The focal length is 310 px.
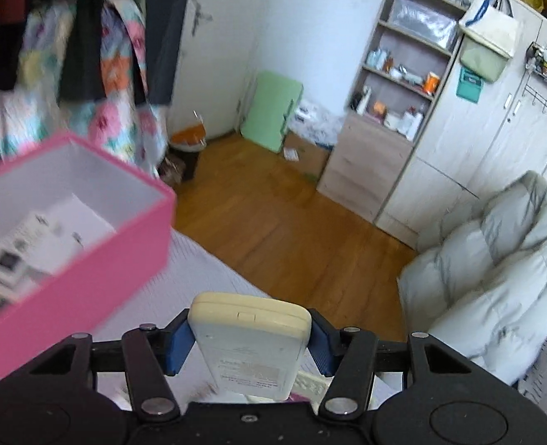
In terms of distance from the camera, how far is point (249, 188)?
6.307 ft

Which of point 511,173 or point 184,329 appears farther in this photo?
point 511,173

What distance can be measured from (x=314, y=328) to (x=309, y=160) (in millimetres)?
2120

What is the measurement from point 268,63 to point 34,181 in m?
2.201

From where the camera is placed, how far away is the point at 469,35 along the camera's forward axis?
112.4cm

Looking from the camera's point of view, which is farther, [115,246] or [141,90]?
[141,90]

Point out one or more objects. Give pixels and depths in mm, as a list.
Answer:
- pink box (94, 265): 220 mm

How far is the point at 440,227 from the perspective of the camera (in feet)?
3.813

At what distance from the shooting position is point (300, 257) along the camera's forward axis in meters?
1.564

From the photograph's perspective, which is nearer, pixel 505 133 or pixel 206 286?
pixel 206 286

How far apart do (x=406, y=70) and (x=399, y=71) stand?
7.1 centimetres

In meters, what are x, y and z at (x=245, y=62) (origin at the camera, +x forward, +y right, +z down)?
(2.108, -0.191, -1.197)

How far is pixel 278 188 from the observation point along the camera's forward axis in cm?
201.0

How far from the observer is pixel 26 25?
408 millimetres

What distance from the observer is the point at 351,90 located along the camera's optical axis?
1.753 meters

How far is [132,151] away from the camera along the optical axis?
3.541ft

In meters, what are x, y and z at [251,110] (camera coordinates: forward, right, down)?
(2.394, -0.163, -0.900)

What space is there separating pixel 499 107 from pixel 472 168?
0.405m
